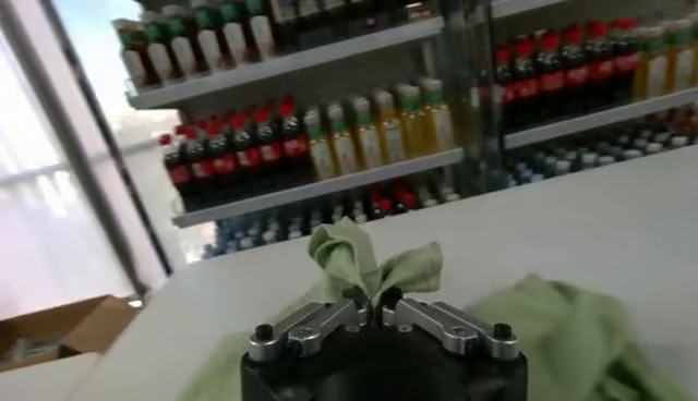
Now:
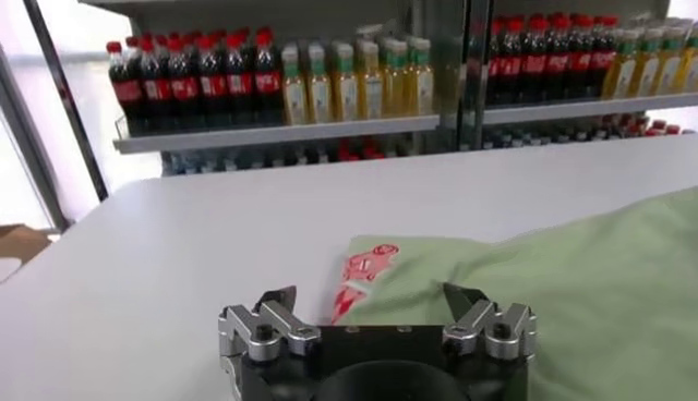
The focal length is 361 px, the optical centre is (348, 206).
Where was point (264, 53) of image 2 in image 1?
[288, 121]
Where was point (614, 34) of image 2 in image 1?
[634, 34]
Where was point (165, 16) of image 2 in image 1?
[204, 102]
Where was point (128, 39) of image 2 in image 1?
[176, 129]
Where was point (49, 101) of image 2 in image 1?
[119, 190]
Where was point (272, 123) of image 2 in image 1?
[304, 181]
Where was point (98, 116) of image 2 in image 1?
[160, 193]
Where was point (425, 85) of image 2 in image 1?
[443, 122]
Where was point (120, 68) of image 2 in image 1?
[171, 156]
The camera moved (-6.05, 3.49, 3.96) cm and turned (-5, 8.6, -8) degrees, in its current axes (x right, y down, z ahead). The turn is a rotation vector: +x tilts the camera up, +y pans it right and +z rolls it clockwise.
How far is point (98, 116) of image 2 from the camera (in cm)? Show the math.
In image 1: (160, 193)
Lens distortion: small
With the camera's turn undone = (160, 193) rotated by (5, -8.6, 8) degrees = (89, 125)
Disparity in x = 89 - 98 = -9 px, too small to triangulate
Estimated depth: about 148.2 cm
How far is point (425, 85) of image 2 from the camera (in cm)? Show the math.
In image 1: (443, 122)
Lens distortion: small
With the camera's turn undone = (443, 122) rotated by (5, -8.6, 8) degrees = (401, 102)
Disparity in x = 401 - 425 = -24 px
Pixels from centre = 401 - 348 = 53 px
Depth = (focal length * move right - pixels from centre * move ahead) / disparity = (361 * (-6.05) - 53 * 3.96) / (-24) = (-2184.05 - 209.88) / (-24) = -2393.93 / (-24) = 99.7 cm
